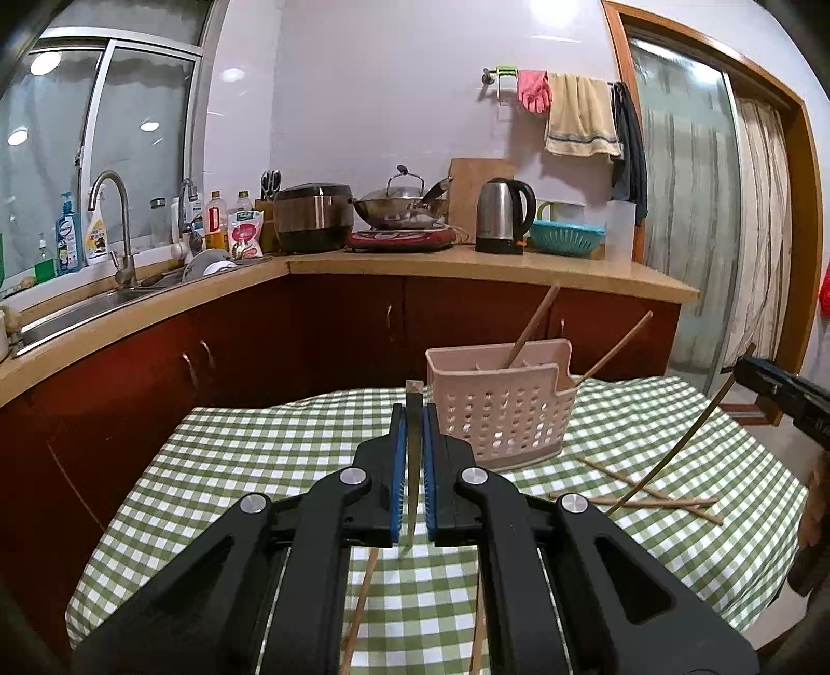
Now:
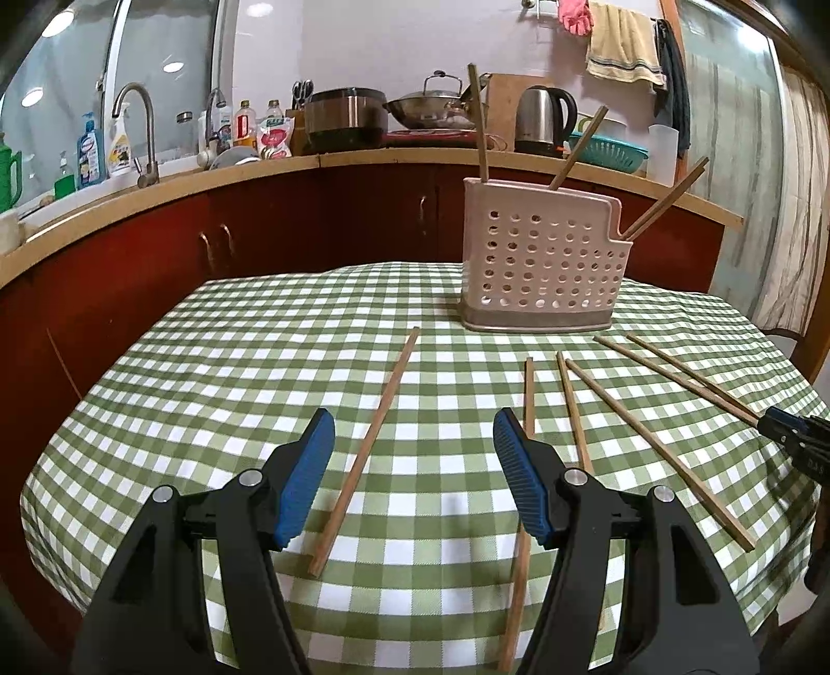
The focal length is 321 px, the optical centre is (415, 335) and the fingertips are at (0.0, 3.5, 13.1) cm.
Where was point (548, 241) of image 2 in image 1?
[500, 408]
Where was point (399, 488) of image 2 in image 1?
[392, 647]
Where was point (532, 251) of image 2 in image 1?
[486, 418]
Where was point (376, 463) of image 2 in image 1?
[372, 628]
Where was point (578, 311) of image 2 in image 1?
[529, 451]
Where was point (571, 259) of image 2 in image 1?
[522, 417]
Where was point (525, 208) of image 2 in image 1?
[479, 388]
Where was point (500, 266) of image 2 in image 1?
[458, 432]
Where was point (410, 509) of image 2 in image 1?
[402, 661]
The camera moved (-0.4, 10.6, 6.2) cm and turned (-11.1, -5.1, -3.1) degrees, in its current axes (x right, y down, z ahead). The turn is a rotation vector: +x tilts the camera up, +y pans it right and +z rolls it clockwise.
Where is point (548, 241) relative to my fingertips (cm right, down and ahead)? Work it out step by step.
Same point in image 1: (500, 408)
Lens distortion: too large to triangulate
Estimated depth ≈ 26.6 cm
Right of the camera ≈ 12.1 cm
Down from the camera ≈ -8.6 cm
Offset = (right, down, depth) - fingertips = (12.1, -8.6, 26.6) - (0.0, 3.5, 13.1) = (12.1, -12.1, 13.5) cm
Between the fingers? no
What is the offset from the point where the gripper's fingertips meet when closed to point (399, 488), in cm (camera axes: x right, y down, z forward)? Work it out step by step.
Same point in image 1: (392, 647)
Lens distortion: too large to triangulate
Estimated depth ≈ 16.9 cm
Right of the camera ≈ -0.9 cm
Down from the camera ≈ 8.7 cm
Offset = (right, down, depth) - fingertips = (-0.9, 8.7, 16.9) - (0.0, 3.5, 13.1) = (-0.9, 5.2, 3.8) cm
Between the fingers? no
